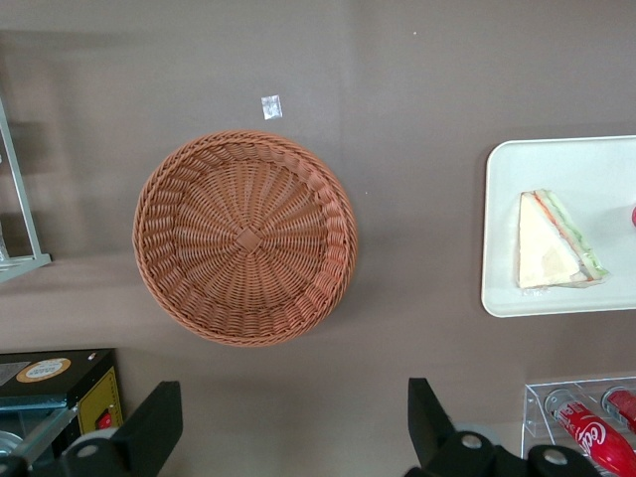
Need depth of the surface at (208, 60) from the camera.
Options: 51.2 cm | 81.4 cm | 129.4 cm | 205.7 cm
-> 51.2 cm
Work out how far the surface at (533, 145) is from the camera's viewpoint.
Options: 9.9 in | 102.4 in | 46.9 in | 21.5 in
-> 21.5 in
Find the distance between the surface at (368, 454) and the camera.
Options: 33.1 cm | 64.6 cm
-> 64.6 cm
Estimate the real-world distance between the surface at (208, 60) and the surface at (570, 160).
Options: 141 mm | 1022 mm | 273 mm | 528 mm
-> 528 mm
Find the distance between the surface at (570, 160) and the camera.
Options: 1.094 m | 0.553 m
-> 0.553 m
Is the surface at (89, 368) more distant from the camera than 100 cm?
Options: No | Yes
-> No
